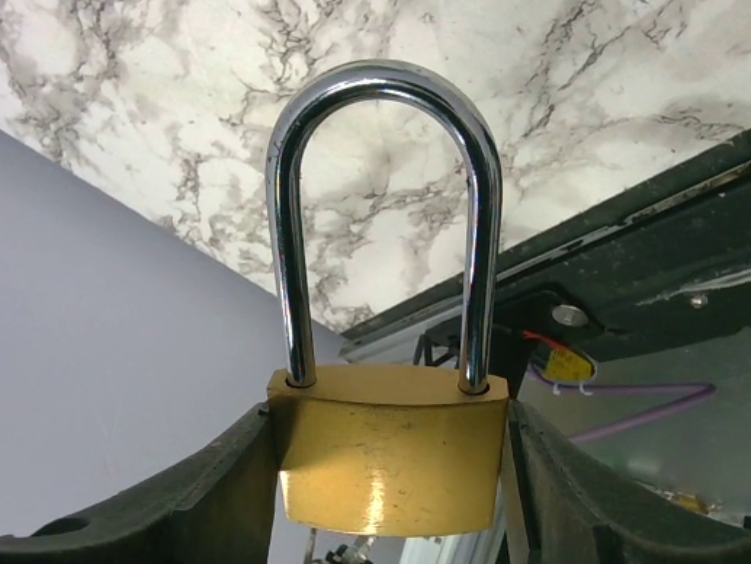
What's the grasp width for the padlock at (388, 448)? 4.9 centimeters.
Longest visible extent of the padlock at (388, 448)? 11.0 centimeters.
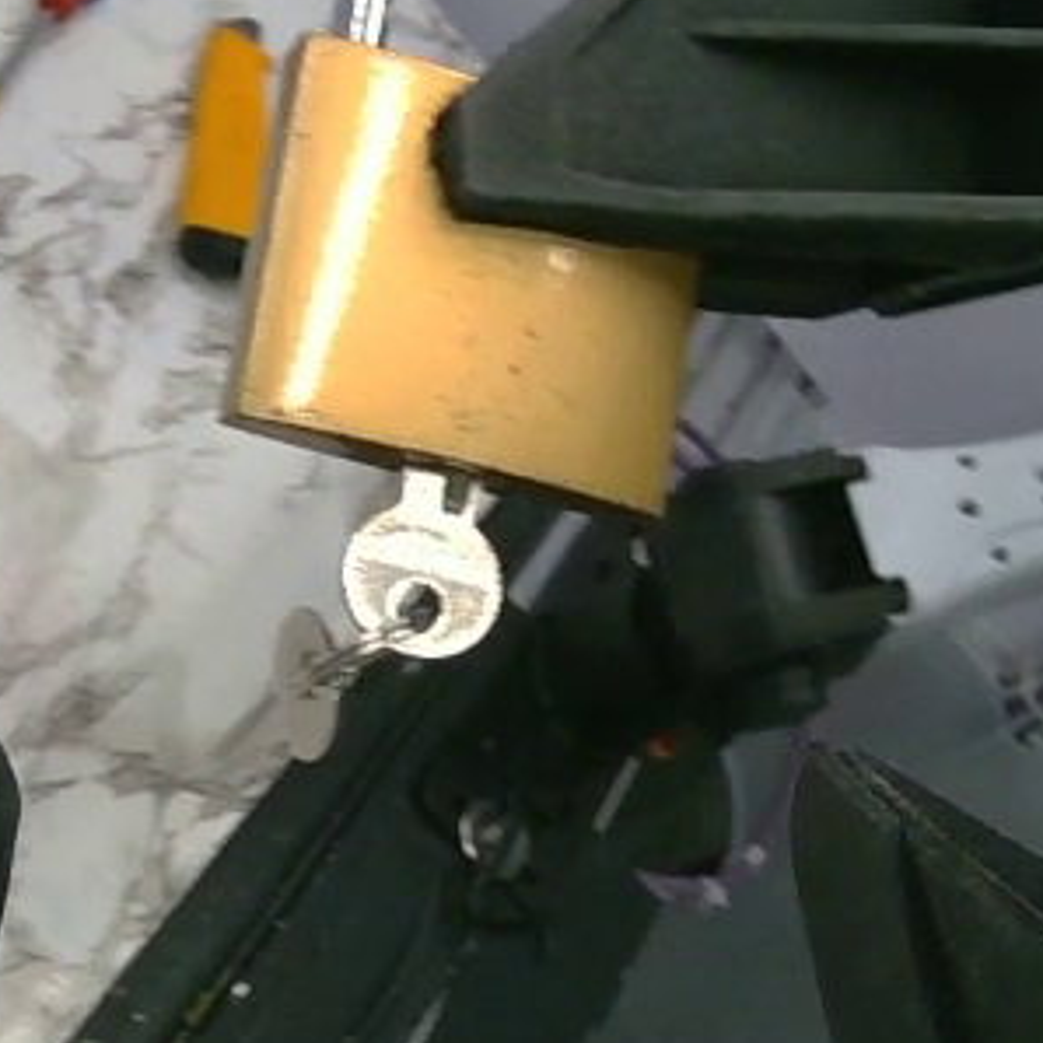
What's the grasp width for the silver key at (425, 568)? 1.8 centimeters.
